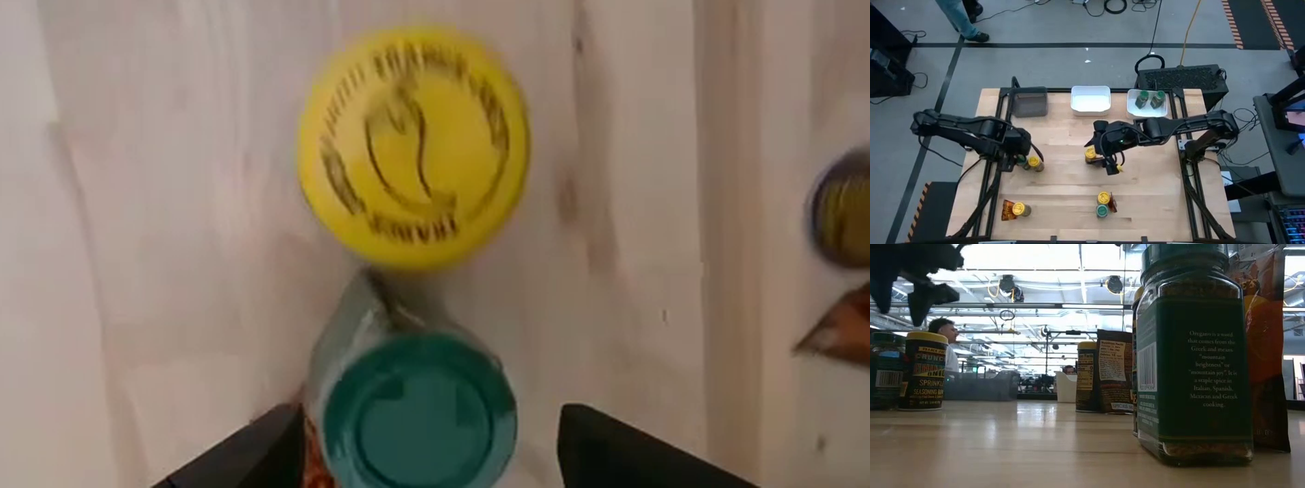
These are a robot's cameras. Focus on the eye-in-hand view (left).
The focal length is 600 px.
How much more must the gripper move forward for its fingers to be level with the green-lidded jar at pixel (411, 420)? around 1.8 cm
